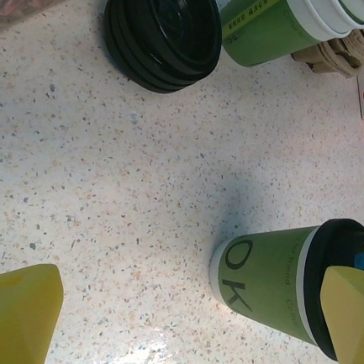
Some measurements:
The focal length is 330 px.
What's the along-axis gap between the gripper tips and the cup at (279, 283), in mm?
82 mm more.
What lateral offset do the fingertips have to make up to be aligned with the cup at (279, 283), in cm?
Around 5.6 cm to the right.
